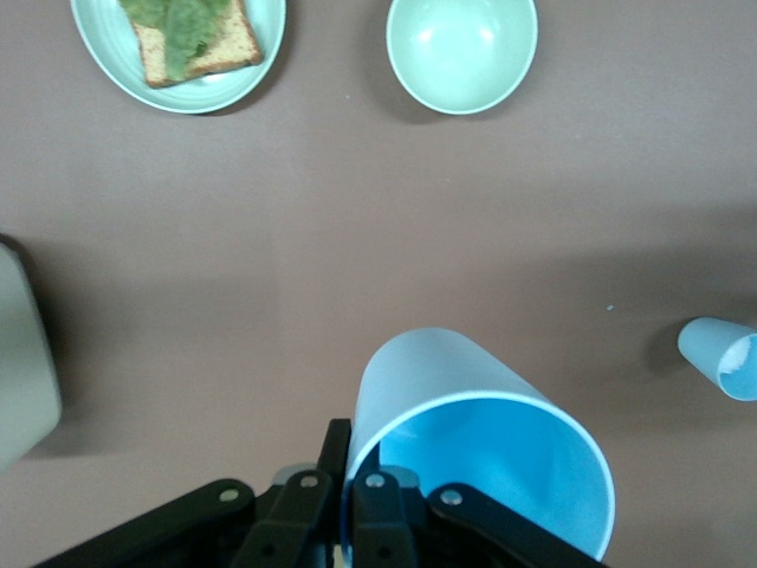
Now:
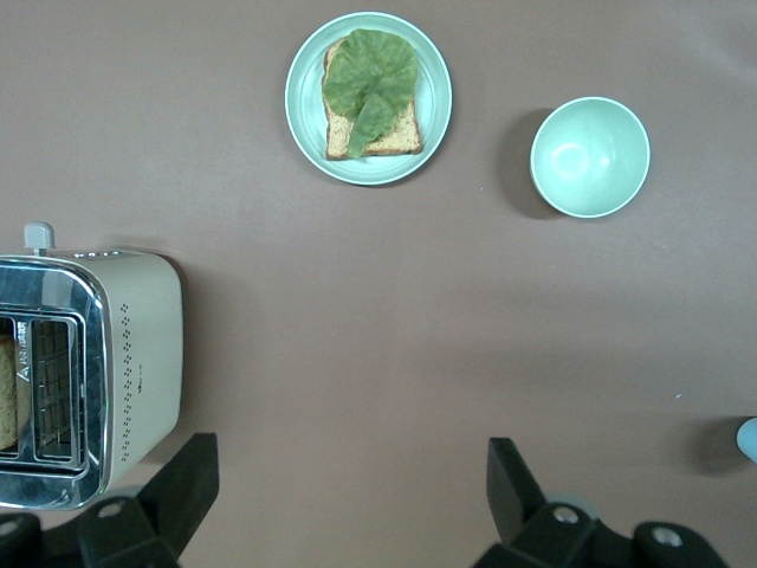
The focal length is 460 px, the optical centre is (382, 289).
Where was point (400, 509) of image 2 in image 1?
hidden
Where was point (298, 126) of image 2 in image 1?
[105, 48]
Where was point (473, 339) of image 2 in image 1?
[369, 276]
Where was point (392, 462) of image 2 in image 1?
[305, 421]
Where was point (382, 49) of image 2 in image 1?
out of view
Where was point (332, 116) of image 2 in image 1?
[141, 29]
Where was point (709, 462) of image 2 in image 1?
[651, 373]
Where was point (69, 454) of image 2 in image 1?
out of view
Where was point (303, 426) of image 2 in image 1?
[201, 397]
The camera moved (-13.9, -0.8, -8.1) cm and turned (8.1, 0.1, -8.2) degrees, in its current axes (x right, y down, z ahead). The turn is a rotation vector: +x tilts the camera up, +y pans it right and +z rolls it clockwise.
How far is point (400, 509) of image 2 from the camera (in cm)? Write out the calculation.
Same point in image 1: hidden, so can't triangulate
Estimated depth ≈ 63.5 cm
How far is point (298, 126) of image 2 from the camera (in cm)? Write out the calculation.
Same point in image 1: (105, 48)
Lens distortion: small
Corrected for the turn = (105, 48) rotated by (-8.1, -0.1, 8.2) degrees = (152, 92)
Parallax in x = 152 − 298 = -146 px
Pixels from centre = 152 − 382 = -230 px
Depth = (focal length × move right − pixels from centre × move ahead) ÷ parallax = (460 × (-13.9) − (-230) × (-8.1)) ÷ (-146) = (-6394 − 1863) ÷ (-146) = -8257 ÷ (-146) = 56.6 cm
